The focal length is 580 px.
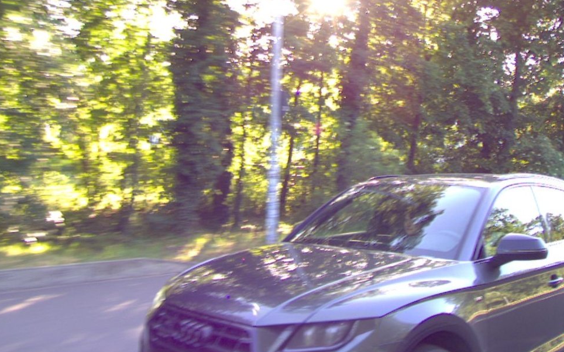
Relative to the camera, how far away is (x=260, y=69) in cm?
1424

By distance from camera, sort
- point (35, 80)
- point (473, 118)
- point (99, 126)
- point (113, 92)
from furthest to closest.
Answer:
1. point (473, 118)
2. point (99, 126)
3. point (113, 92)
4. point (35, 80)

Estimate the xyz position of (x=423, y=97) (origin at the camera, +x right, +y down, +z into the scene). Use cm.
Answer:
(587, -313, 2452)

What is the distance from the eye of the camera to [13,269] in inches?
330

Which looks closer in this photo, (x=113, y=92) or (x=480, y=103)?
(x=113, y=92)

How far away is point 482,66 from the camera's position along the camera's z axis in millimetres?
21628

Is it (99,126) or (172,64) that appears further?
(99,126)

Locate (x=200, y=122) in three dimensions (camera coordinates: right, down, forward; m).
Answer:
(-1.90, -1.19, 13.45)

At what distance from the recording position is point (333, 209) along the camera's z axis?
188 inches

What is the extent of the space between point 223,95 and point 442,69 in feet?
43.1

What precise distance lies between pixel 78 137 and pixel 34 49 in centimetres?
820

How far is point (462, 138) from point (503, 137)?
5.62 feet

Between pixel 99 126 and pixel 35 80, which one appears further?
pixel 99 126

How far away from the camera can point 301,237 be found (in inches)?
173

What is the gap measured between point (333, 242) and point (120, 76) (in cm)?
1583

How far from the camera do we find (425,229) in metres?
5.03

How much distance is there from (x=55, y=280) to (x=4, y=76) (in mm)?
4223

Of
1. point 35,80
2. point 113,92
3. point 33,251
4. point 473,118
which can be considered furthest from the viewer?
point 473,118

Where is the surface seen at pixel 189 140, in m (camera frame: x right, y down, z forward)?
(-2.21, -0.81, 13.75)

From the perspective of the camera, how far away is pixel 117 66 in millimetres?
18024

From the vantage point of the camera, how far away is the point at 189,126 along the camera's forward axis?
1355cm

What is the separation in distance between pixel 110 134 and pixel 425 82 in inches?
453

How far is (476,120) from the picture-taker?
22847 mm
